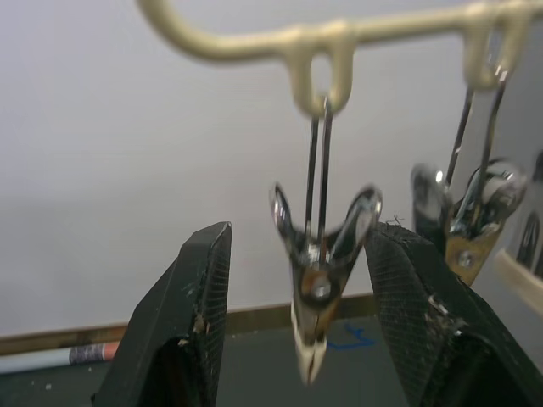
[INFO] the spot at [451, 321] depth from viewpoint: 61 mm
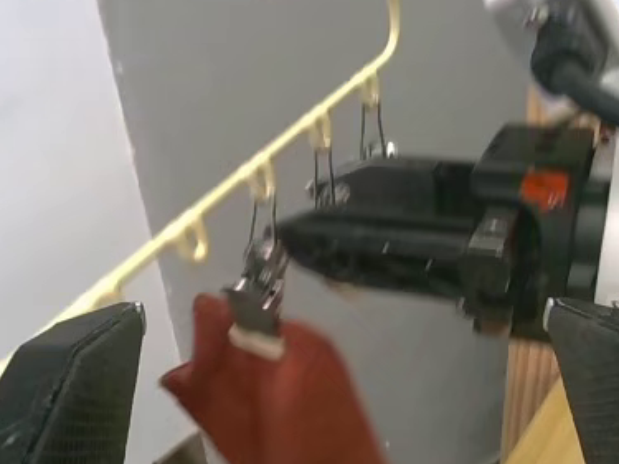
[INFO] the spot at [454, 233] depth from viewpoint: 175 mm
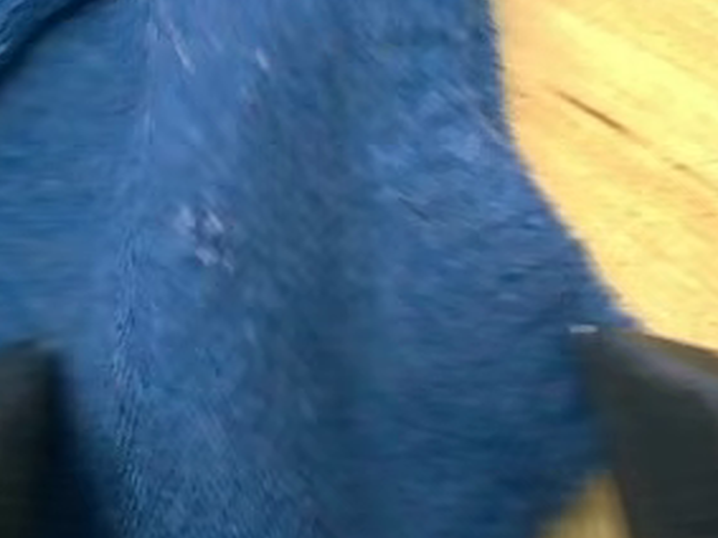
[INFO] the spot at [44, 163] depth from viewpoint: 108 mm
